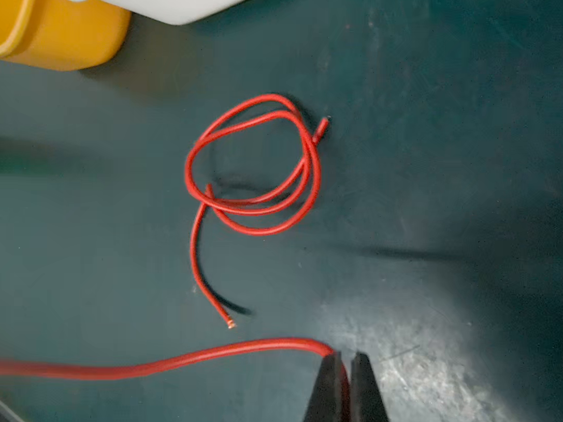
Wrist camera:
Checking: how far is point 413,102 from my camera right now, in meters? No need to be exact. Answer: 0.13 meters
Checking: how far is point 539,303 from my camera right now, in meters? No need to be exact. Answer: 0.10 meters
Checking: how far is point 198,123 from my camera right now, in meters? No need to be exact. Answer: 0.23 meters
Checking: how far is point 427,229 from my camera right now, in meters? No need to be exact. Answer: 0.13 meters
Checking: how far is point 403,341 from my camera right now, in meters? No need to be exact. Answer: 0.14 meters
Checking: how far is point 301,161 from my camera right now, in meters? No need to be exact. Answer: 0.17 meters
